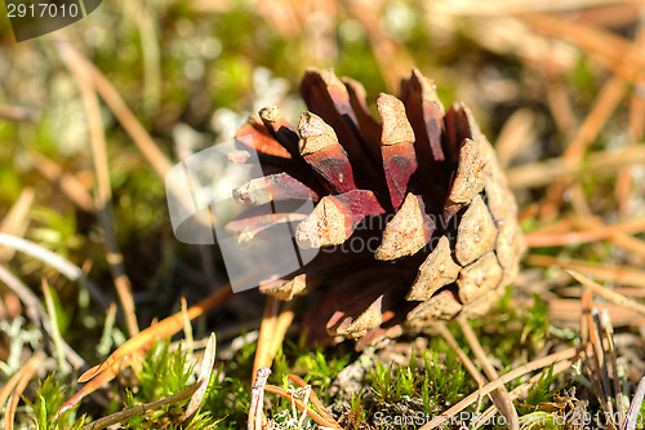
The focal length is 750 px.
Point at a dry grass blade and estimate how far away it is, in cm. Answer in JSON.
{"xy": [159, 332], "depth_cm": 10.8}
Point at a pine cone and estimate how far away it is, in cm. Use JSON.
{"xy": [386, 207], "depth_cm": 10.3}
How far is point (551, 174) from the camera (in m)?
0.144
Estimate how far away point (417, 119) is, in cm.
10.6
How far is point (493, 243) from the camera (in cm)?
10.2
